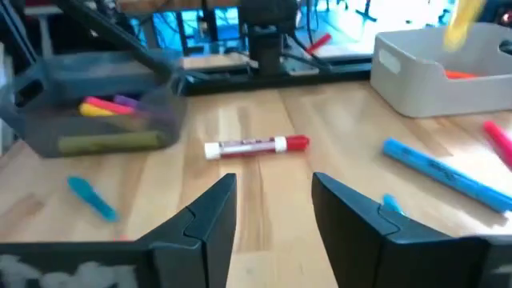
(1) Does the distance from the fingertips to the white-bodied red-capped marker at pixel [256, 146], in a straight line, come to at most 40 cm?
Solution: yes
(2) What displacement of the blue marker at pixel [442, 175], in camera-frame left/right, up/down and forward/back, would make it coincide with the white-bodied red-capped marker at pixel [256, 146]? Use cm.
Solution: 18.3 cm left, then 2.9 cm up, then 4.3 cm forward
